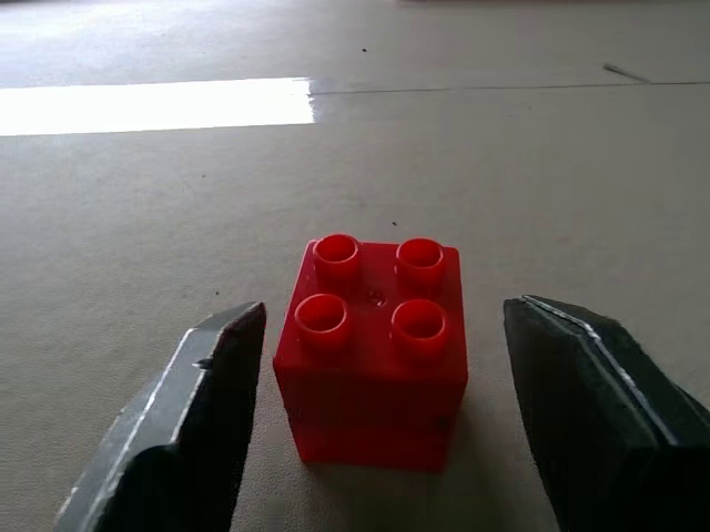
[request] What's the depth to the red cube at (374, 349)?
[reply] Estimated at 7.9 centimetres.
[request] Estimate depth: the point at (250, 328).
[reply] It's about 9.1 centimetres away.
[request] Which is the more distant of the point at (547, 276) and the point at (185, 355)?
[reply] The farther one is the point at (547, 276).
